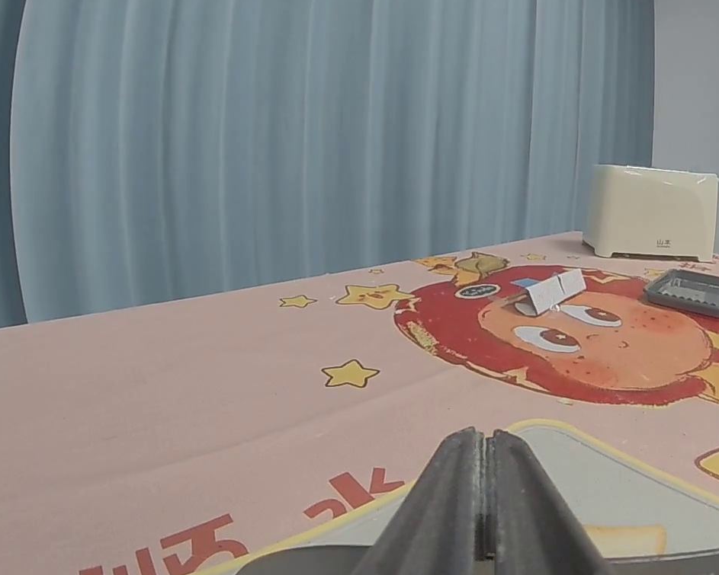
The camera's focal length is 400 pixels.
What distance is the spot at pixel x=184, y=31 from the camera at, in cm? 77cm
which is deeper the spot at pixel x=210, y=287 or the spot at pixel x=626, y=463 the spot at pixel x=210, y=287
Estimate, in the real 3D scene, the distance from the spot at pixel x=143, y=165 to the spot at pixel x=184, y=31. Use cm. 30cm
